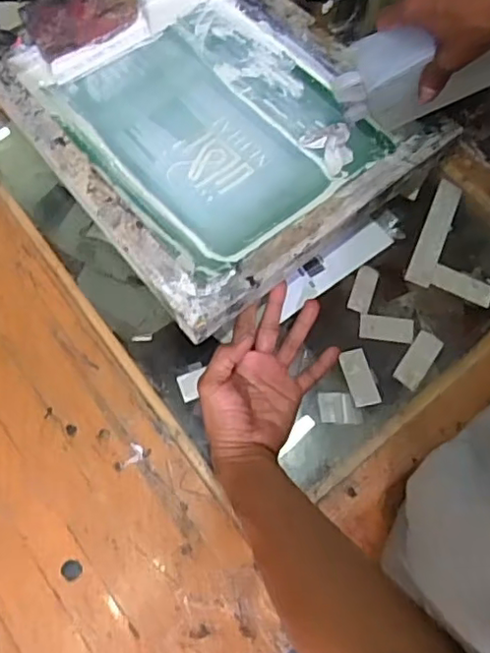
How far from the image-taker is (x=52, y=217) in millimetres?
1296

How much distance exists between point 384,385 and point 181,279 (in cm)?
23.3

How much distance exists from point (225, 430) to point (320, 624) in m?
0.196

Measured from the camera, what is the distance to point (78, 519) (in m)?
0.566

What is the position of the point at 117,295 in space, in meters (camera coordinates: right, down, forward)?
(-0.289, -0.076, 1.348)

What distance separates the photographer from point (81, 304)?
2.084 ft

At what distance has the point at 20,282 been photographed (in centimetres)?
63.5

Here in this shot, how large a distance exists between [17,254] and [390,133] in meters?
0.430

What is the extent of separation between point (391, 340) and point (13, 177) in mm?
953

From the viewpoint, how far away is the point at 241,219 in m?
0.636

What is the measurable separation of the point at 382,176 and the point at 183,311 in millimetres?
247

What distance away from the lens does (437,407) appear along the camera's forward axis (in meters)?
0.631

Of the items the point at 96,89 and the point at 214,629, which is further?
the point at 96,89

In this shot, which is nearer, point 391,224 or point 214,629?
point 214,629

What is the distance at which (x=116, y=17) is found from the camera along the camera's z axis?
0.709m

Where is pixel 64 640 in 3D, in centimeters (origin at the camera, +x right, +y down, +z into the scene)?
(-15.4, 25.8, 53.6)

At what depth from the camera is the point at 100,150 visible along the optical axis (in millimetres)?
666

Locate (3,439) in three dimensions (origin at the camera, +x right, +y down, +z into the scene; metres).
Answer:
(-0.231, 0.103, 0.577)

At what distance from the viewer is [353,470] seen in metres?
0.603

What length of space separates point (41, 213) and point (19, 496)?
33.99 inches

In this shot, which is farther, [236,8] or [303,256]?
[236,8]
